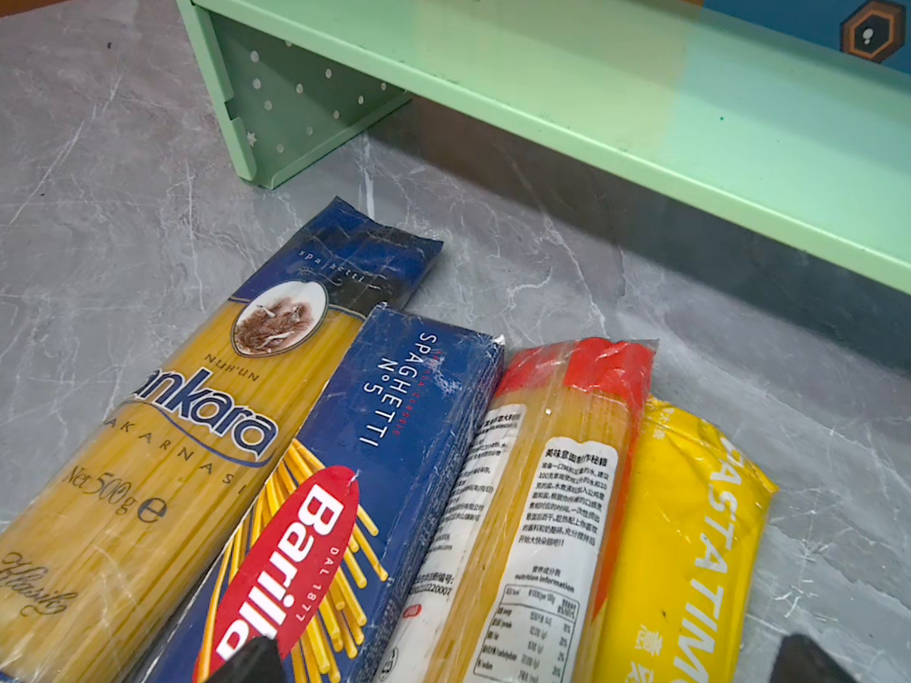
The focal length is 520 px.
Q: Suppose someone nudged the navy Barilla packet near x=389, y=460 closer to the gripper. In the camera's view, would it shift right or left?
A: Right
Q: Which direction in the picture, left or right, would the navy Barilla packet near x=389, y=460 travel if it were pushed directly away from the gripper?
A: Left
